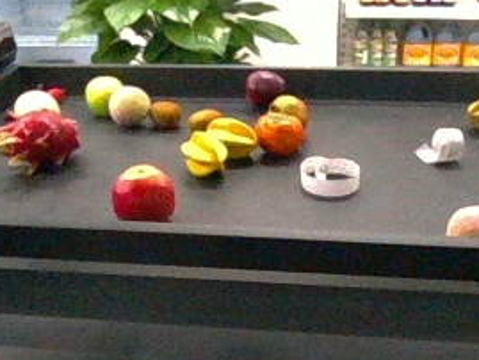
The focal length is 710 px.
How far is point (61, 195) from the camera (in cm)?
116.0
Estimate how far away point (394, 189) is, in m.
1.157
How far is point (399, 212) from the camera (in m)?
1.082
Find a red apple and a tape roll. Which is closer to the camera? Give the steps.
Red apple: pixel (143, 193), depth ≈ 103.6 cm
Tape roll: pixel (324, 175), depth ≈ 117.4 cm
Depths: 103.6 < 117.4
Closer to the camera: red apple
